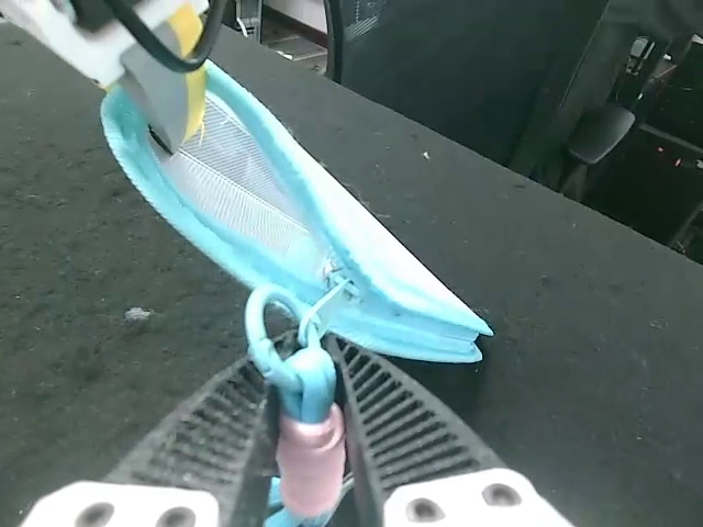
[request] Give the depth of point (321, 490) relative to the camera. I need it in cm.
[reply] 12.9 centimetres
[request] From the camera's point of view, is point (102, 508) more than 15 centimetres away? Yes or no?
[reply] no
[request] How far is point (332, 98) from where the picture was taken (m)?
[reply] 0.479 metres
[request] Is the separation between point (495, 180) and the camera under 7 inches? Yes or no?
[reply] no
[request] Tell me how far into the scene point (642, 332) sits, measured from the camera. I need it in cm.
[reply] 31.9 centimetres
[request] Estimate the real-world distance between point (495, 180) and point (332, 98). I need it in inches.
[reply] 6.9 inches
